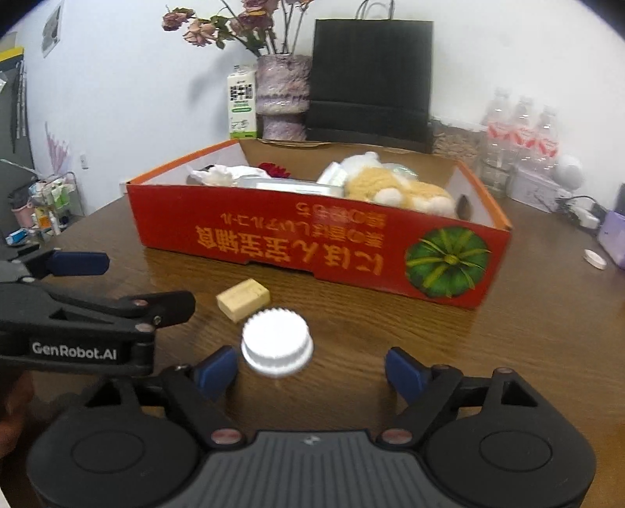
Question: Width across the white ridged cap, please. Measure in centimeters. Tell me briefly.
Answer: The white ridged cap is approximately 4.1 cm in width.

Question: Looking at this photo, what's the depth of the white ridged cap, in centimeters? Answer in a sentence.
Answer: In camera coordinates, the white ridged cap has a depth of 15.3 cm.

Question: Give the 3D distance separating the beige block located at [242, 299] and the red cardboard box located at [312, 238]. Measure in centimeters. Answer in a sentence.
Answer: Taking depth into account, the beige block and the red cardboard box are 6.5 cm apart.

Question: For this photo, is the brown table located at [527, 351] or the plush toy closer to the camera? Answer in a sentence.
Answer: Comparing how far the brown table and the plush toy are from the camera, the nearer is the brown table.

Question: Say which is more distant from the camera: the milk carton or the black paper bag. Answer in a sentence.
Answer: As for the milk carton and the black paper bag, the farther away is the milk carton.

